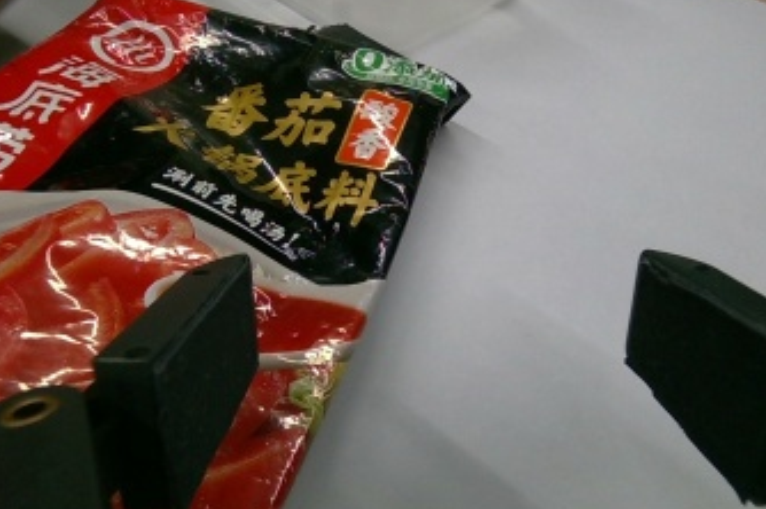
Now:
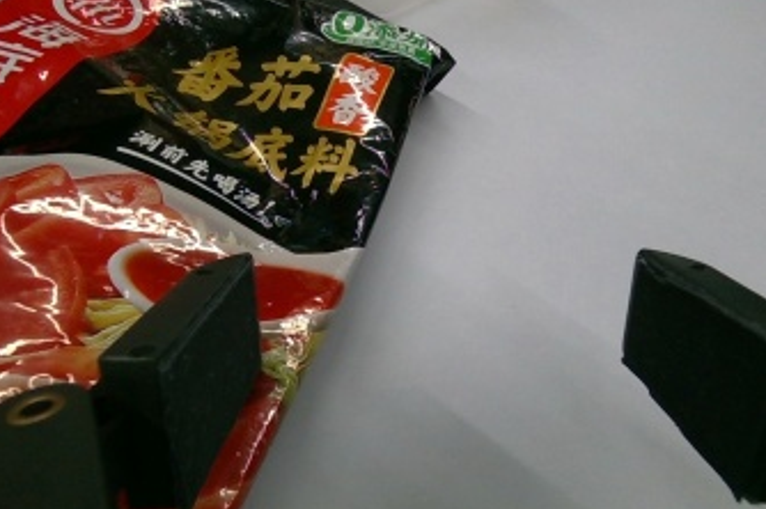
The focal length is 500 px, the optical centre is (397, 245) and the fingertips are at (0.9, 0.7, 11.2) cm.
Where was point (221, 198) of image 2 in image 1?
[248, 231]
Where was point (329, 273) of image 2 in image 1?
[351, 305]
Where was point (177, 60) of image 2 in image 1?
[206, 97]
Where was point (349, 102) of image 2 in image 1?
[370, 136]
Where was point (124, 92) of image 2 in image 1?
[157, 129]
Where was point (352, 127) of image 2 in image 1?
[372, 161]
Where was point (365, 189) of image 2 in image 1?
[386, 221]
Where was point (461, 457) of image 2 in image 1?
[479, 484]
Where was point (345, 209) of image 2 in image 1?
[366, 241]
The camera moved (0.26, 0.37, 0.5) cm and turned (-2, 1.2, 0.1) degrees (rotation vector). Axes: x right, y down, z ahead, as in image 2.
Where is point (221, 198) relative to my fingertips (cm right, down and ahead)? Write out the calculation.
Same point in image 1: (248, 231)
Lens distortion: small
Without the rotation = (248, 231) rotated by (2, -1.2, -0.1) degrees = (236, 214)
Disparity in y = 214 - 198 = 16 px
Pixels from centre = 214 - 245 = -31 px
Depth = (focal length * move down - pixels from centre * move ahead) / disparity = (500 * 0.37 - (-31) * 0.5) / 16 = (185 - (-15.5)) / 16 = 200.5 / 16 = 12.5 cm
Right of the camera = (x - centre x) * depth / focal length = (221 - 397) * 12.5 / 500 = -4.4 cm
Down from the camera = (y - centre y) * depth / focal length = (198 - 245) * 12.5 / 500 = -1.2 cm
From the fingertips = (right, down, depth) - fingertips = (-4.4, -1.2, 12.5) - (0.9, 0.7, 11.2) = (-5.3, -1.9, 1.3) cm
Between the fingers? no
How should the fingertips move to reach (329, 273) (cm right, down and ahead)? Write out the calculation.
Same point in image 1: (351, 305)
Lens distortion: small, but the point shifts too little to triangulate reliably
Depth by eye ≈ 12.2 cm
Right of the camera = (x - centre x) * depth / focal length = (329 - 397) * 12.2 / 500 = -1.7 cm
Down from the camera = (y - centre y) * depth / focal length = (273 - 245) * 12.2 / 500 = 0.7 cm
From the fingertips = (right, down, depth) - fingertips = (-1.7, 0.7, 12.2) - (0.9, 0.7, 11.2) = (-2.6, 0.0, 1.0) cm
Between the fingers? maybe
